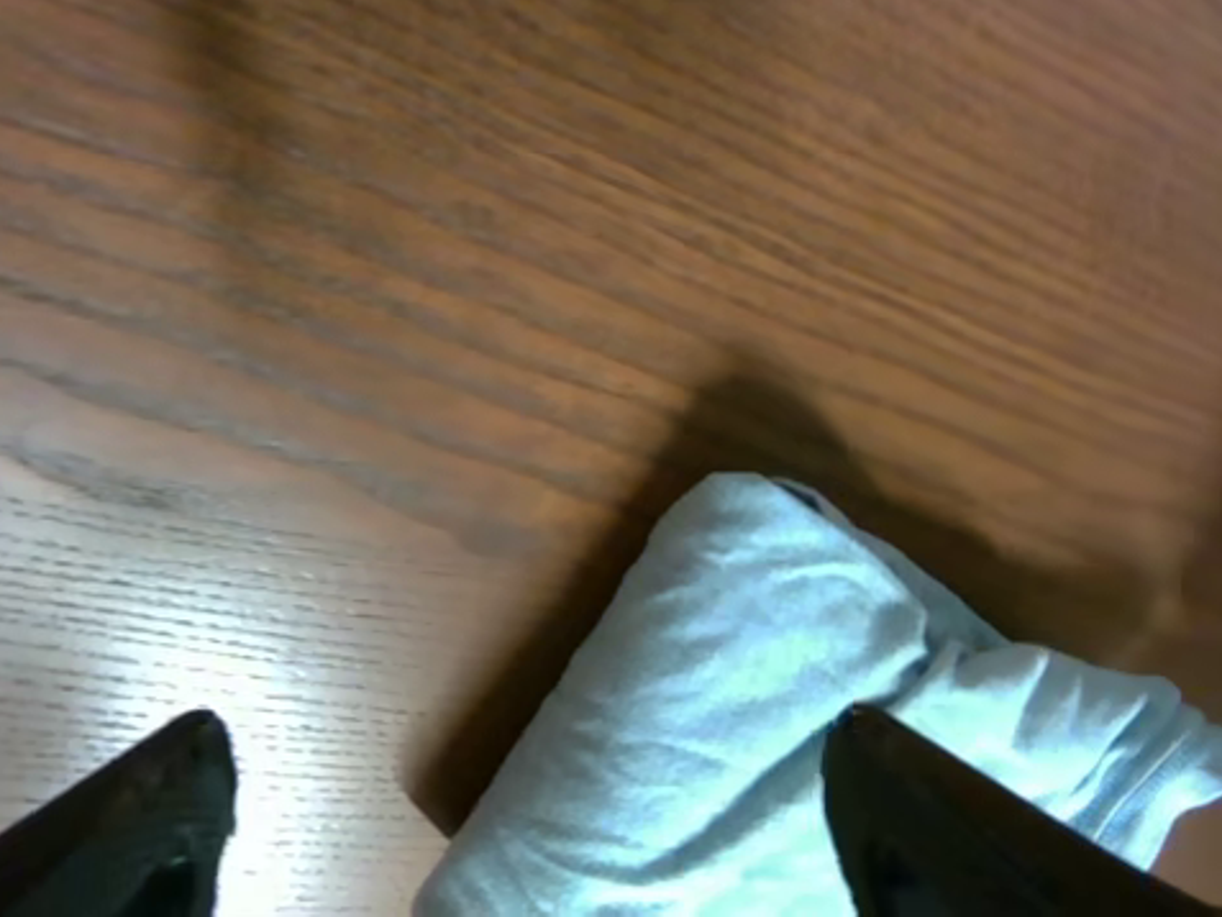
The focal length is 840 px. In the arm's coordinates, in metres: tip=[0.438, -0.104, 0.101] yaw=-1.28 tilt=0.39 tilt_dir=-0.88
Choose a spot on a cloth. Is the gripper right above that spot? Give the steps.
Cloth: at (777, 621)
Where the gripper would land: (364, 469)
Offset right in the image ≈ 0.090 m
Offset up in the image ≈ -0.036 m
Image right, in the arm's axes = (cos(yaw), sin(yaw)) = (cos(-1.28), sin(-1.28)) = (0.287, -0.958)
Image up, in the arm's axes = (-sin(yaw), cos(yaw)) = (0.958, 0.287)
Move = offset right × image right + offset up × image up = 0.090 × (0.287, -0.958) + (-0.036) × (0.958, 0.287) = (-0.009, -0.097) m
Target = tip + move = (0.438, -0.104) + (-0.009, -0.097) = (0.429, -0.201) m
Distance to move = √((-0.009)² + (-0.097)²) = 0.097 m
Lined up (within 0.02 m)? 0.097 ≥ 0.02, so no
